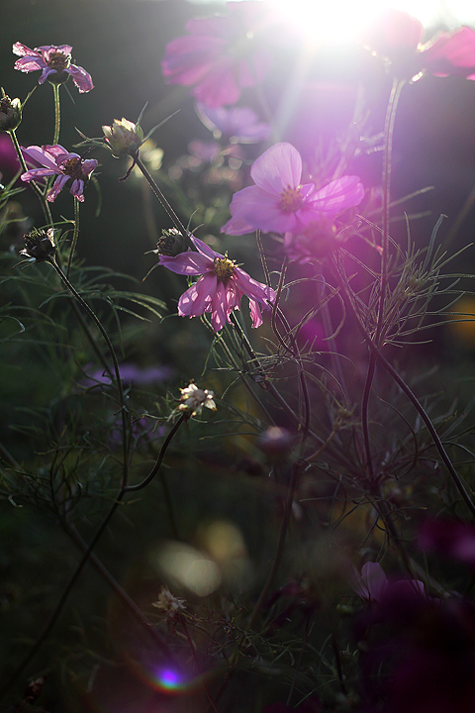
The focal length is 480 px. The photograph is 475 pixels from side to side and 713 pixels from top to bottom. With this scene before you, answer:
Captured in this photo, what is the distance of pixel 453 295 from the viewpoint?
103 centimetres

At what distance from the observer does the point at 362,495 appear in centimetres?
41

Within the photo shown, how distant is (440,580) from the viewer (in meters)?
0.53

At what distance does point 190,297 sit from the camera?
0.35 m

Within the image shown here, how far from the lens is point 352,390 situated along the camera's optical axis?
1.99ft

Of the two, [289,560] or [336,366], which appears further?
[289,560]

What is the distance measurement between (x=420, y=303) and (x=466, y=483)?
19.4 inches

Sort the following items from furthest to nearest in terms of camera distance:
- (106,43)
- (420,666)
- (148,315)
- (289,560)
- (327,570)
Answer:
(106,43) > (148,315) > (289,560) > (327,570) > (420,666)

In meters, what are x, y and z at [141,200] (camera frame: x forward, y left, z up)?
(1.50, 0.30, 0.49)

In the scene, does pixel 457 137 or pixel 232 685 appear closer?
pixel 232 685

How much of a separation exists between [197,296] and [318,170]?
29 cm

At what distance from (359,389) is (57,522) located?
40 centimetres

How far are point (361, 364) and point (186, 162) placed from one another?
73 centimetres

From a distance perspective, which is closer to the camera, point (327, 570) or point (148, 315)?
point (327, 570)

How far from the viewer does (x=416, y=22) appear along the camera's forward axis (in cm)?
28

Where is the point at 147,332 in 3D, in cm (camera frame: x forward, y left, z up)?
(94, 18, 5)

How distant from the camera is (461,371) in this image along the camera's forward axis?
93cm

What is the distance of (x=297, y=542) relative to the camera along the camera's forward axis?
462mm

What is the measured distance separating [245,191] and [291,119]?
114 cm

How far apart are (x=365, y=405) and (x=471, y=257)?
1.06 m

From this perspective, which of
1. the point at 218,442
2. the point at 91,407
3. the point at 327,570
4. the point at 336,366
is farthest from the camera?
the point at 91,407

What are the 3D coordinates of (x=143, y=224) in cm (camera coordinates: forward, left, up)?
(149, 29, 41)

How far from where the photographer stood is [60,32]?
1.71m
